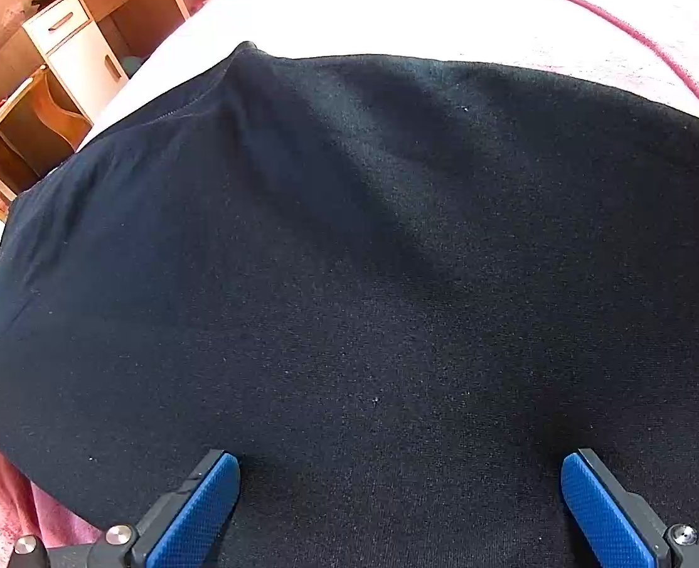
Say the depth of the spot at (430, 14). 9.8 inches
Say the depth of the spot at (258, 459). 4.1 inches
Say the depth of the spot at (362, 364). 4.4 inches
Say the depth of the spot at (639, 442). 3.1 inches
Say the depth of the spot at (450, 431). 3.8 inches
